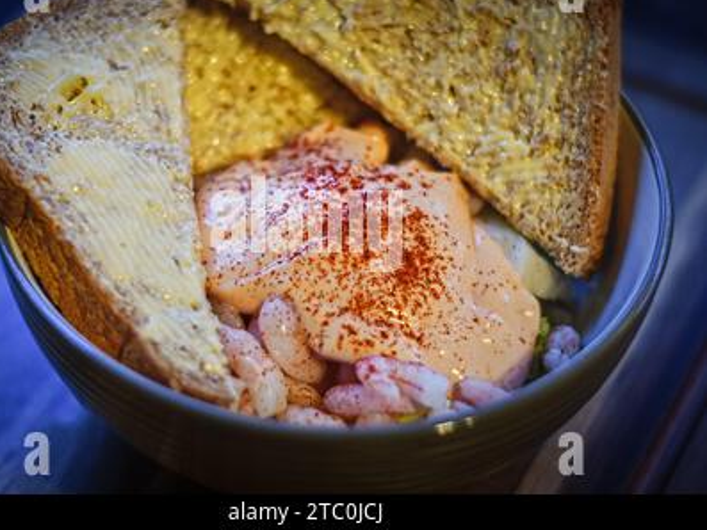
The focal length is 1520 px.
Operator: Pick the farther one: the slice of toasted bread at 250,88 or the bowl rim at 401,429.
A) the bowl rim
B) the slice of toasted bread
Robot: B)
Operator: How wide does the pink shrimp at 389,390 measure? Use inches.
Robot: 0.5 in
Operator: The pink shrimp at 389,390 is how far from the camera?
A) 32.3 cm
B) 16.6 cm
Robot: A)
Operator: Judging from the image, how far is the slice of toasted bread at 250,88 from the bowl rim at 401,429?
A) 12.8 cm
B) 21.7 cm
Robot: A)
